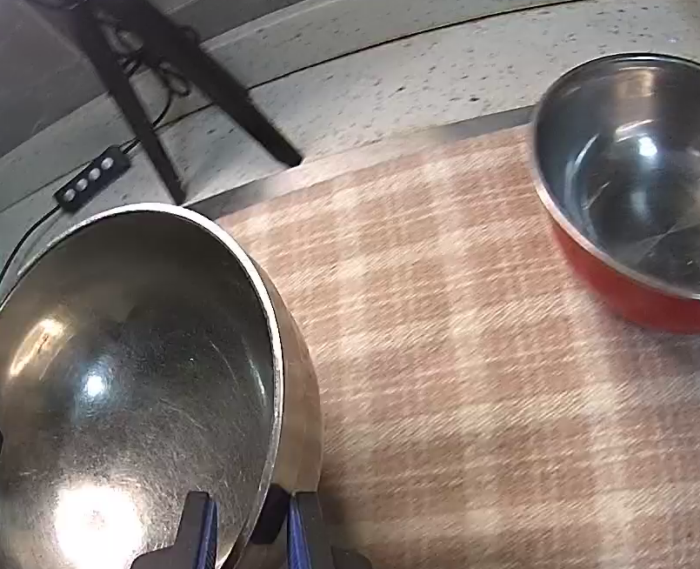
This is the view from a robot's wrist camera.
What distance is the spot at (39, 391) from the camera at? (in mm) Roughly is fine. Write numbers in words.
one hundred eighty-two millimetres
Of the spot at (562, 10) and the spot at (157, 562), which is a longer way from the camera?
the spot at (562, 10)
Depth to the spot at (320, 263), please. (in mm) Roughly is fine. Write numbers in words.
two hundred fifty-four millimetres
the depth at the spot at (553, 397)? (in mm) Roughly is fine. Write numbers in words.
one hundred eighty-nine millimetres
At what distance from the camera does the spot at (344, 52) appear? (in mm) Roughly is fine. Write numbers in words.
three hundred sixty-one millimetres
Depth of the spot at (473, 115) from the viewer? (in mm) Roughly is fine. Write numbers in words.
three hundred four millimetres
